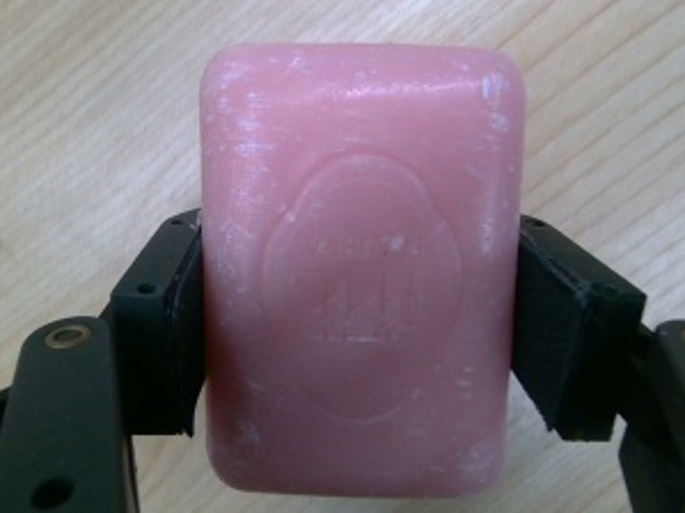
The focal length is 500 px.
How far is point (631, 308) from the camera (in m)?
0.066
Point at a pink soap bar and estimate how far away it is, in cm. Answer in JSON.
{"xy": [363, 136], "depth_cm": 7.1}
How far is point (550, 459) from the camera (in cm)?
13.0
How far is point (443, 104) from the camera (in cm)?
7.2
